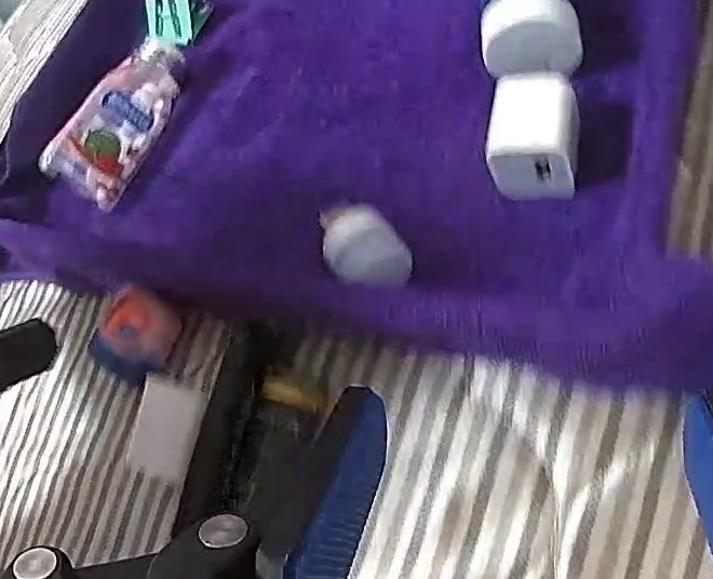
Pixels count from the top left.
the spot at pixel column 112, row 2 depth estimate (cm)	36
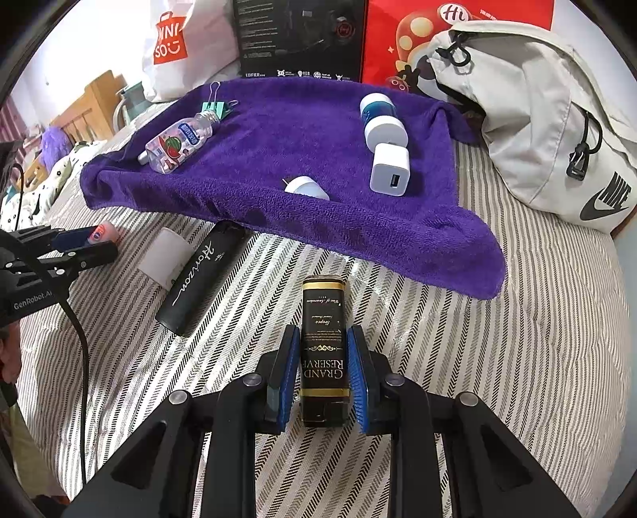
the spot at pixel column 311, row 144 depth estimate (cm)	20
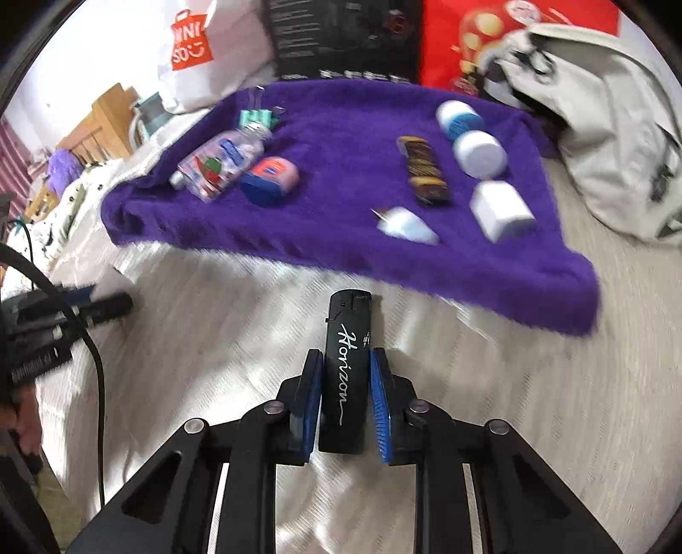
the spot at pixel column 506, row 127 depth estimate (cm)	18
